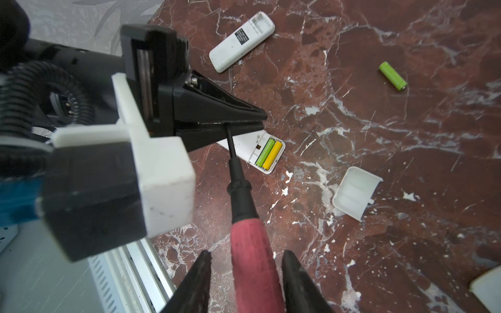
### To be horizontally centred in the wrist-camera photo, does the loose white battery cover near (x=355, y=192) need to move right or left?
left

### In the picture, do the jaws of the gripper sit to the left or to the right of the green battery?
left

